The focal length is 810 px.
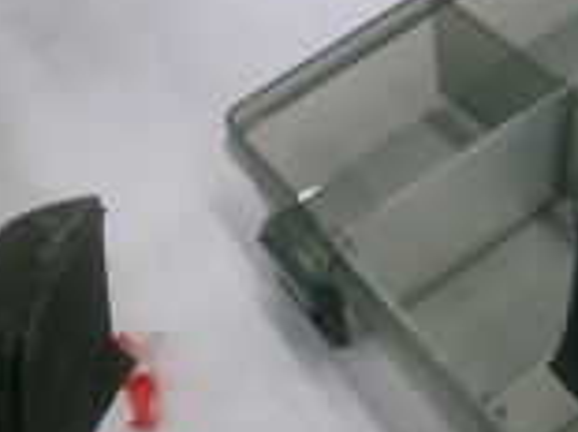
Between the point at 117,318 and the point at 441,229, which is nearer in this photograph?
the point at 441,229

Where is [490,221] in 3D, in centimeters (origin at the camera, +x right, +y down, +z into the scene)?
(5.0, 0.2, 20.3)

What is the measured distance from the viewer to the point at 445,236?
0.20m

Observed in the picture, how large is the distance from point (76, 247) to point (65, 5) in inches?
9.80

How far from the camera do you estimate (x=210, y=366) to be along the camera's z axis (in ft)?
0.68

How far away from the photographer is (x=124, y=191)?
250 millimetres

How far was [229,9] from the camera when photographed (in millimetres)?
290

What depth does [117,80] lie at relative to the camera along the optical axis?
0.28 meters

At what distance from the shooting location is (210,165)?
0.25 metres

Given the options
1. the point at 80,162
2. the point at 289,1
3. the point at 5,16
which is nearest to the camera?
the point at 80,162

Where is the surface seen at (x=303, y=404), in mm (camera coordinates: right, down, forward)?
(4, 46, 197)

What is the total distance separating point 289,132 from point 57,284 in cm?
13.9

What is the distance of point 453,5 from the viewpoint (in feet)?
0.68

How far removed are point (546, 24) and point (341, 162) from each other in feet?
0.25

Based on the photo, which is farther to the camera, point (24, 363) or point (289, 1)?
point (289, 1)

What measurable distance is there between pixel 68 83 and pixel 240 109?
110mm

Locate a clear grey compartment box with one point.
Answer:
(535, 162)

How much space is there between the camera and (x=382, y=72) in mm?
219
